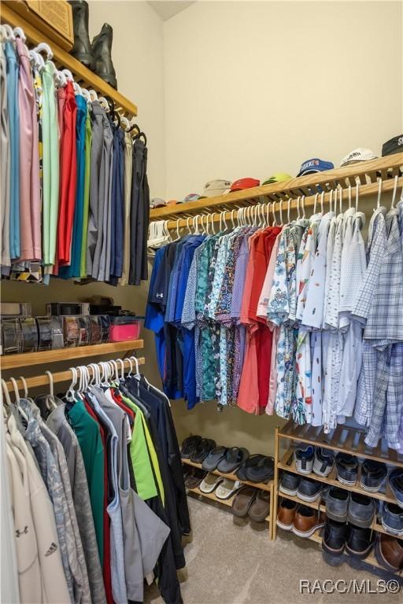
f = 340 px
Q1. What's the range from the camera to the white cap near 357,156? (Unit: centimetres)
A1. About 173.5cm from the camera.

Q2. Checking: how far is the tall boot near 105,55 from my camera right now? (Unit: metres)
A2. It's about 1.755m away.

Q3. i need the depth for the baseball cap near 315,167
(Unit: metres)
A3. Somewhere near 1.852m.

